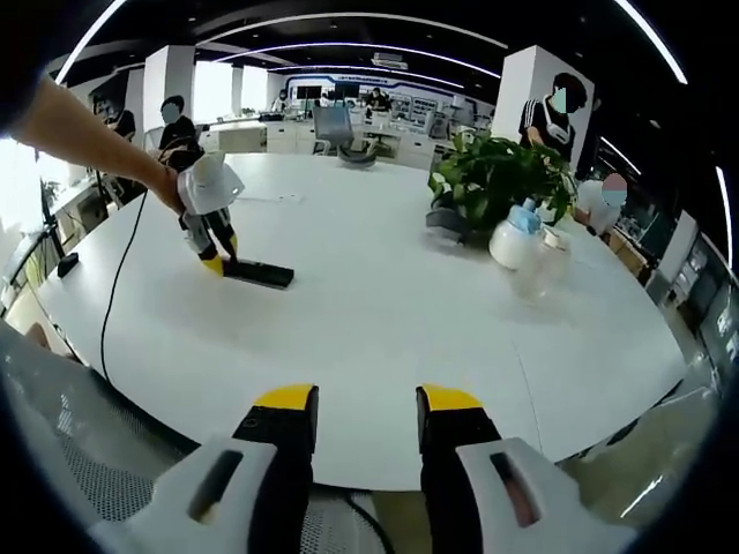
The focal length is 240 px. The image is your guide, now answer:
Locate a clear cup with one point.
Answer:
[547,268]

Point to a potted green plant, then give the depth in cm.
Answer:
[499,173], 43.8 cm

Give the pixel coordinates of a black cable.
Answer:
(111,302)

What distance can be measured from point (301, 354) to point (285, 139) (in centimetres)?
292.1

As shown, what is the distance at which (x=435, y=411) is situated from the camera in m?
0.088

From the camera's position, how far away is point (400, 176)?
941 millimetres

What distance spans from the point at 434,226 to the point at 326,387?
1.316ft

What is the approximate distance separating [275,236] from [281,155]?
32.78 inches

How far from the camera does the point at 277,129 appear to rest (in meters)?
2.398

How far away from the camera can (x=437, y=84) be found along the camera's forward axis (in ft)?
13.131

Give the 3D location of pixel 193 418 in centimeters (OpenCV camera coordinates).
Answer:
(-19.2, 15.7, 18.2)

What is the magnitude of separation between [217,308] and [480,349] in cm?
39.3

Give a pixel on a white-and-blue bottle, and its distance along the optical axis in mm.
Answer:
(516,241), 438 mm

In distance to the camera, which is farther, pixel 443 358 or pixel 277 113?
pixel 277 113

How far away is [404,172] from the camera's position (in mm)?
1009

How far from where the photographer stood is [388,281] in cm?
41.1

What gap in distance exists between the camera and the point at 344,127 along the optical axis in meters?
2.175

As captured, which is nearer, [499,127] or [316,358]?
[316,358]

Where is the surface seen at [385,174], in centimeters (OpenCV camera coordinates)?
(7.0, -41.1, 92.3)

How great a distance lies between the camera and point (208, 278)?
1.158 ft

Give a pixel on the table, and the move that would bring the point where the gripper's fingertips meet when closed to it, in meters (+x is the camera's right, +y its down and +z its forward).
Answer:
(381, 312), offset (0.009, -0.003, 0.228)

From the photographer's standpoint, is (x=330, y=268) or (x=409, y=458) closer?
(x=409, y=458)
